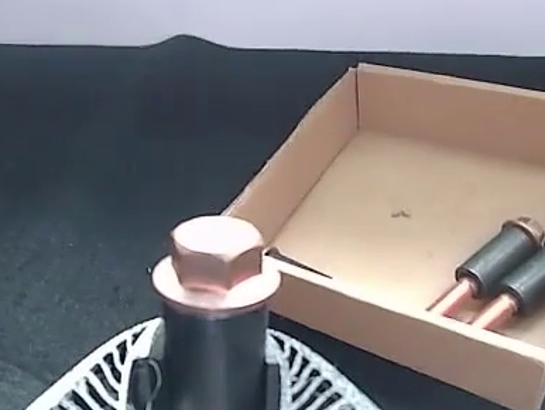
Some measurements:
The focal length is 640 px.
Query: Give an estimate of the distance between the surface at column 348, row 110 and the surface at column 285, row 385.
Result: Roughly 0.302 metres
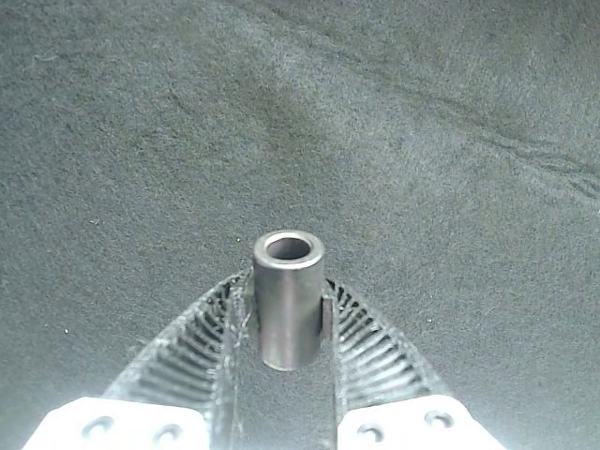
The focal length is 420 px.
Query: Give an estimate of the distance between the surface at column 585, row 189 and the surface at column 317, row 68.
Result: Roughly 0.172 metres
